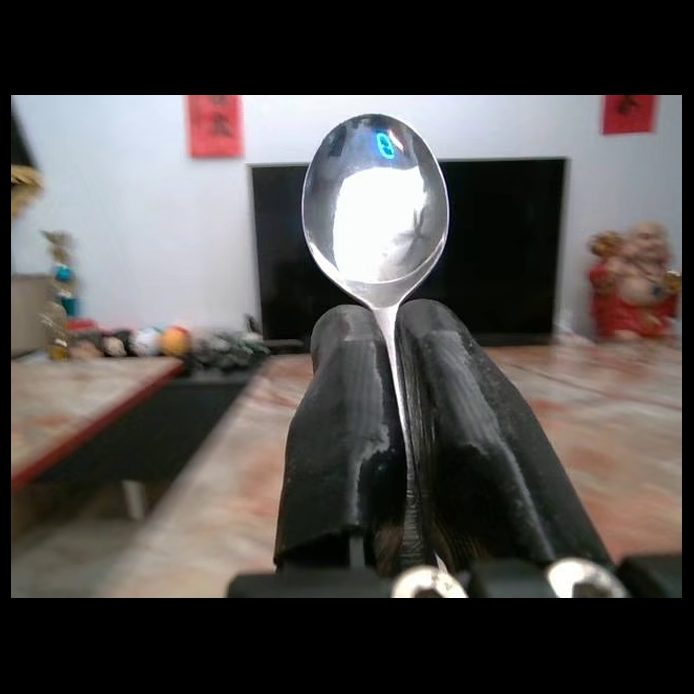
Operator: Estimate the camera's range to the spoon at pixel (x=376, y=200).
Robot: 0.112 m
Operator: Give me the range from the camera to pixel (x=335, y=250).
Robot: 0.113 m
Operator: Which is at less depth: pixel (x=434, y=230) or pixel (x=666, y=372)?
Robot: pixel (x=434, y=230)
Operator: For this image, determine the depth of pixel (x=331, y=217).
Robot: 0.114 m
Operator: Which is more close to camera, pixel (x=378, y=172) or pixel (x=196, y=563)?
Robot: pixel (x=378, y=172)
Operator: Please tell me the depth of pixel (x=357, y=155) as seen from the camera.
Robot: 0.113 m
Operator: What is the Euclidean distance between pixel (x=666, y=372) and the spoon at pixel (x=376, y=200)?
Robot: 0.914 m
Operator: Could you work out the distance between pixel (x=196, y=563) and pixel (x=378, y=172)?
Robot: 0.327 m
